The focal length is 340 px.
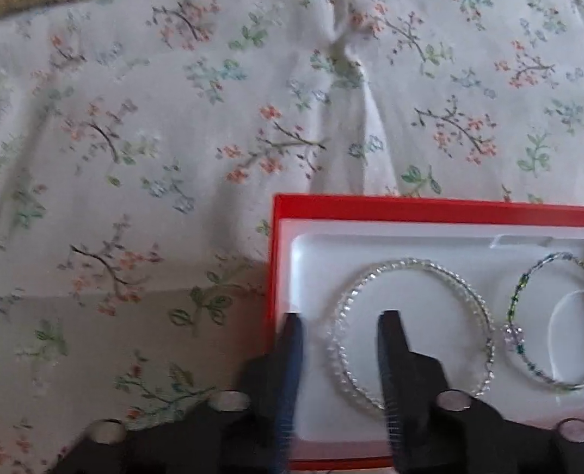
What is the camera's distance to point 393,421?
0.079m

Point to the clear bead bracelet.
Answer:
[419,265]

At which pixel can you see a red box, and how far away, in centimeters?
(458, 211), 14.5 centimeters

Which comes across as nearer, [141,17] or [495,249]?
[495,249]

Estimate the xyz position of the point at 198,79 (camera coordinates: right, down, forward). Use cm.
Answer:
(-6.4, -10.2, 24.2)

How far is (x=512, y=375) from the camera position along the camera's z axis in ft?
0.423

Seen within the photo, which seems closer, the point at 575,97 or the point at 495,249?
the point at 495,249

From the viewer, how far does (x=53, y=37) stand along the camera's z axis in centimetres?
27.0

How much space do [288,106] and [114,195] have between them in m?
0.112

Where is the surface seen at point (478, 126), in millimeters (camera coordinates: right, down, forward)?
(117, -70, 226)

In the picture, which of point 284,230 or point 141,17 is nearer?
point 284,230

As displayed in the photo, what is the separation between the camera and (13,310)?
17.7 centimetres

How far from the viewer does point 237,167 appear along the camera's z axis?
209 mm

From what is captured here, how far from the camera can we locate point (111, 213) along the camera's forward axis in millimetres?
199

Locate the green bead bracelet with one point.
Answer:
(517, 300)

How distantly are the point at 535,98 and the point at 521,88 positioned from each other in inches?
0.51

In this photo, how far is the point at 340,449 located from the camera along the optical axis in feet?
0.372

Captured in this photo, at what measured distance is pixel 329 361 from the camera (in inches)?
5.26

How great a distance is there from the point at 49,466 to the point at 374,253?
180 mm

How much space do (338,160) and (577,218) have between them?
0.415ft
